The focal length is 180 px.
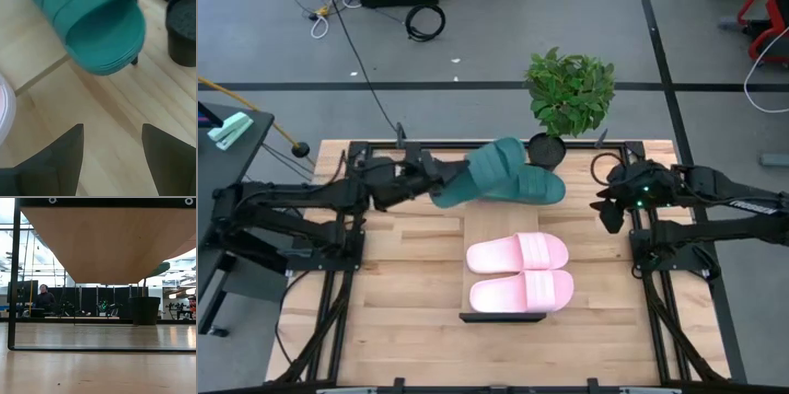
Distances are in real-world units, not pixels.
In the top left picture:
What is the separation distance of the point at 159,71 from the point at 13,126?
0.33m

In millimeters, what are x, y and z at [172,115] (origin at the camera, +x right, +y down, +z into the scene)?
(137, 32, 322)

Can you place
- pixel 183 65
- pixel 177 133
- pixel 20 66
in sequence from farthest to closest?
1. pixel 183 65
2. pixel 177 133
3. pixel 20 66

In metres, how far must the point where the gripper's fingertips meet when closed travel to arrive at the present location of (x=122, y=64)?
0.09

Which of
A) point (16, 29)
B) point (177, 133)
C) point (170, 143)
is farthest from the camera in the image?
point (177, 133)

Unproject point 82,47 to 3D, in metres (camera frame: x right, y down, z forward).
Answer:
(-0.017, -0.056, 0.198)

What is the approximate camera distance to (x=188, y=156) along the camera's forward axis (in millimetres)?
66

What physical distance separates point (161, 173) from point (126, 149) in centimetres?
23.9

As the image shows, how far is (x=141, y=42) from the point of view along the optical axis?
7.40 inches

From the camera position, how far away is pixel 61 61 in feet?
0.77

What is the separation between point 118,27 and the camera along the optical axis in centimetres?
19.9

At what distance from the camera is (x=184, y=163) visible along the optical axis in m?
0.07

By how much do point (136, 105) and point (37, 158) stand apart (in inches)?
11.58

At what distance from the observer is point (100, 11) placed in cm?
20.0

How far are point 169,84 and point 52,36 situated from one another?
0.768 feet

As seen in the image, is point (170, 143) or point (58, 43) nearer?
point (170, 143)

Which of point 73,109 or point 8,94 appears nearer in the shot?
point 8,94

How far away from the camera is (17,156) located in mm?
346

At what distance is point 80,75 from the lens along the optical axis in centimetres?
39.1

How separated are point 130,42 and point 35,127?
26.6 cm

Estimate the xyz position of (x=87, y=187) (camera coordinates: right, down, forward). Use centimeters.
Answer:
(-1.8, 15.3, 30.0)

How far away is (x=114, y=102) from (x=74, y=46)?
0.18 metres

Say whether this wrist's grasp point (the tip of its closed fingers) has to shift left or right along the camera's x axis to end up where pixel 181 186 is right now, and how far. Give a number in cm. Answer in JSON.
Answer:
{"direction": "right", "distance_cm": 2.2}

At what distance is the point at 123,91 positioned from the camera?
1.175 feet

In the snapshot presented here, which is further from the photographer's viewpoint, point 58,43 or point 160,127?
point 160,127

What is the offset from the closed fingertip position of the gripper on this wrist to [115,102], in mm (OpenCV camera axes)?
(23, -10, 243)

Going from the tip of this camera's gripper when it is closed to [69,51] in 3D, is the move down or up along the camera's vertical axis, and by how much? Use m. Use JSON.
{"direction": "up", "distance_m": 0.073}
